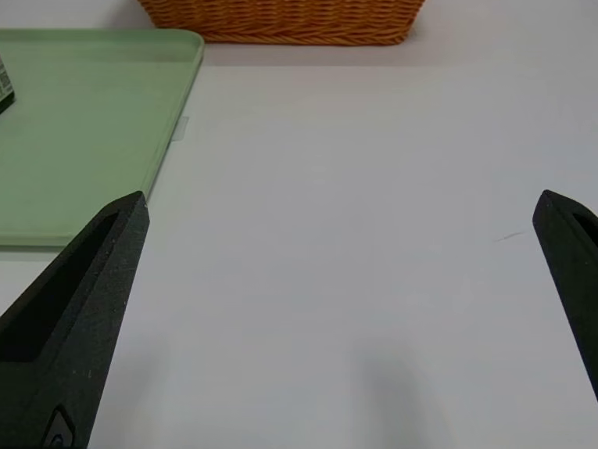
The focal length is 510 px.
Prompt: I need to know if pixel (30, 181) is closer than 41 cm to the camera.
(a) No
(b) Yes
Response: (b)

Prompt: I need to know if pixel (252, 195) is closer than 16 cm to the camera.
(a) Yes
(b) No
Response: (b)

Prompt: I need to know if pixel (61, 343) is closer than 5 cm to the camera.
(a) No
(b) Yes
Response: (a)

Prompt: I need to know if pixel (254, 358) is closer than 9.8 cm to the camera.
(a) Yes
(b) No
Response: (b)

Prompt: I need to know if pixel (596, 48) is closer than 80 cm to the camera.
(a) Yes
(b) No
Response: (a)

